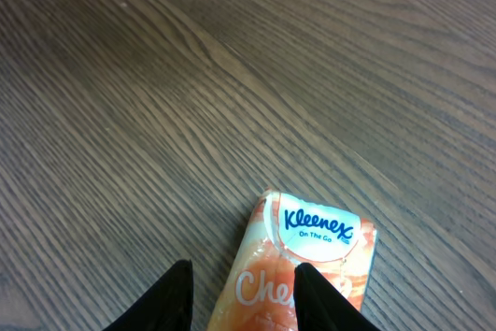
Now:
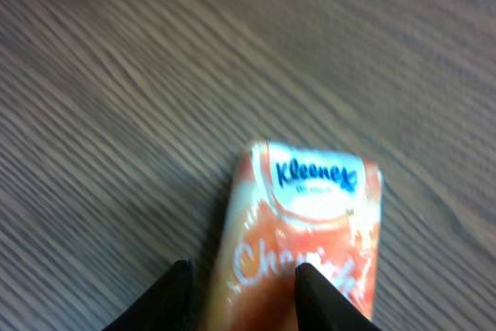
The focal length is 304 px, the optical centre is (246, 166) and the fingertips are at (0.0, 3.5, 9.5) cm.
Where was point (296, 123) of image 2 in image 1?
[343, 195]
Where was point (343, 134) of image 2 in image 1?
[386, 207]
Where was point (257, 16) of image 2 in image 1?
[312, 99]
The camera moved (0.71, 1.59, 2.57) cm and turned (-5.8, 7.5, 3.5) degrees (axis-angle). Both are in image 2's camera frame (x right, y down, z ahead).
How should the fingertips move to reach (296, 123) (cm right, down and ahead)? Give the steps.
Same point in image 1: (343, 195)
Lens distortion: small
Corrected for the turn = (343, 195) rotated by (5.8, -7.5, -3.5) degrees = (301, 159)
Parallax in y = 159 - 123 = 36 px
Pixels from centre = 159 - 166 = -7 px
Depth = (focal length * move down - pixels from centre * move ahead) / parallax = (304 * 1.59 - (-7) * 2.57) / 36 = (483.36 - (-17.99)) / 36 = 501.35 / 36 = 13.9 cm
Right of the camera = (x - centre x) * depth / focal length = (296 - 246) * 13.9 / 304 = 2.3 cm
Down from the camera = (y - centre y) * depth / focal length = (123 - 166) * 13.9 / 304 = -2.0 cm
Offset = (right, down, depth) - fingertips = (2.3, -2.0, 13.9) - (0.0, 3.5, 9.5) = (2.3, -5.5, 4.4) cm
Between the fingers? no
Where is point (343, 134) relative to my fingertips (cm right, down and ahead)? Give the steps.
Same point in image 1: (386, 207)
Lens distortion: small
Corrected for the turn = (386, 207) rotated by (5.8, -7.5, -3.5) degrees = (341, 168)
Parallax in y = 168 - 134 = 34 px
Pixels from centre = 168 - 166 = 2 px
Depth = (focal length * move down - pixels from centre * move ahead) / parallax = (304 * 1.59 - 2 * 2.57) / 34 = (483.36 - 5.14) / 34 = 478.22 / 34 = 14.1 cm
Right of the camera = (x - centre x) * depth / focal length = (343 - 246) * 14.1 / 304 = 4.5 cm
Down from the camera = (y - centre y) * depth / focal length = (134 - 166) * 14.1 / 304 = -1.5 cm
Offset = (right, down, depth) - fingertips = (4.5, -1.5, 14.1) - (0.0, 3.5, 9.5) = (4.5, -5.0, 4.6) cm
Between the fingers? no
